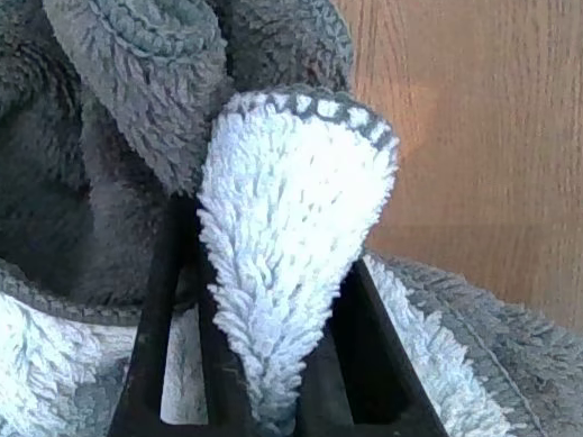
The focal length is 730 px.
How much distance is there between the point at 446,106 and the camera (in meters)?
0.495

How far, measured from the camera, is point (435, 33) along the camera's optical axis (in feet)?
1.556

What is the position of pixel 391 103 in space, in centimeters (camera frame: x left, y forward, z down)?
(-6.2, 48.9, -7.3)

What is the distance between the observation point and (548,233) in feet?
1.779

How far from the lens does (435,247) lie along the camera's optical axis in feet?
1.754

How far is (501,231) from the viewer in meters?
0.537

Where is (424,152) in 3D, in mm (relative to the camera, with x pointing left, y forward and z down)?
(-85, 505, -43)

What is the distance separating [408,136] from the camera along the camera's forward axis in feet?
1.636

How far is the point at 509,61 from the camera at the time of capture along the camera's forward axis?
0.488 m

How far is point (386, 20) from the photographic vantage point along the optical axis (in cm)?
46.7

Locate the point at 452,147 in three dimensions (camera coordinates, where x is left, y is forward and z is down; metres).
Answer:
(-0.103, 0.507, -0.046)

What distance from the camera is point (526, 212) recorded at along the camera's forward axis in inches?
21.00
